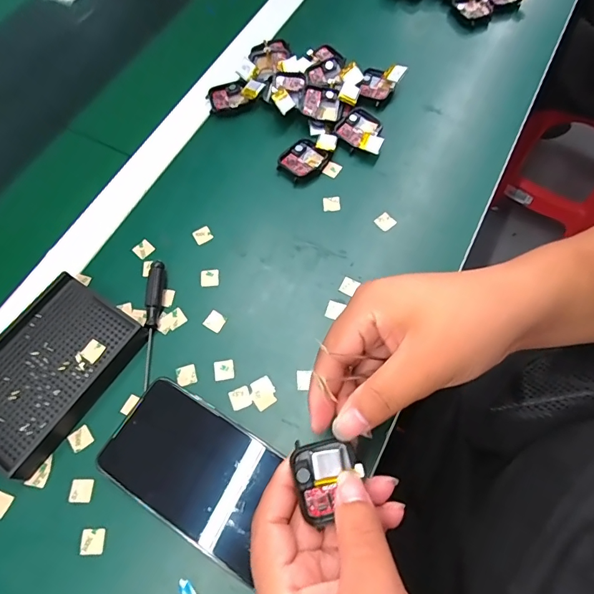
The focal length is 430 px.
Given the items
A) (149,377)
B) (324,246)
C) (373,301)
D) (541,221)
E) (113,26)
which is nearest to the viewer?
(373,301)

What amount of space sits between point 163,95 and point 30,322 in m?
1.828

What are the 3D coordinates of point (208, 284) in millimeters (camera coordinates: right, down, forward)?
(-78, -11, 378)

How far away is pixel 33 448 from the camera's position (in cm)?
31.3

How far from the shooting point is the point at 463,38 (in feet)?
1.663

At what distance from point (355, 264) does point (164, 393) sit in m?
0.191

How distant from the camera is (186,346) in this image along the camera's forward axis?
1.165ft

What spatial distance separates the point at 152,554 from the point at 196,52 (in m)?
1.989

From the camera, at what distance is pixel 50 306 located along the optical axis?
1.173 ft

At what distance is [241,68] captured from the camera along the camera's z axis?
456mm

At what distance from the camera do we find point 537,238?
123.2 cm

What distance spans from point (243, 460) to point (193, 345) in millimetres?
102

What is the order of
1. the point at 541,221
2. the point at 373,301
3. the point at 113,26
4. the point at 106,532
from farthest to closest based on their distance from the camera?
the point at 113,26, the point at 541,221, the point at 106,532, the point at 373,301

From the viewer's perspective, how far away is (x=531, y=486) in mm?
293

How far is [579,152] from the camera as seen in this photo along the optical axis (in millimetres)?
1314

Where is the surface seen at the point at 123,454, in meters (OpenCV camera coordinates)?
(-0.125, 0.113, 0.308)

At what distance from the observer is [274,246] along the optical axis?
39.3 cm

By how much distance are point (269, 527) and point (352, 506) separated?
1.76 inches

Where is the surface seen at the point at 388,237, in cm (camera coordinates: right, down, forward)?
(8.3, -5.4, 39.3)

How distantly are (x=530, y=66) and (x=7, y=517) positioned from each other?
0.690 m

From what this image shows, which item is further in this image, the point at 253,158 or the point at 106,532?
the point at 253,158

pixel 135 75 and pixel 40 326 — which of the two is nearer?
pixel 40 326

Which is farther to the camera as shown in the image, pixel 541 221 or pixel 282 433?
pixel 541 221
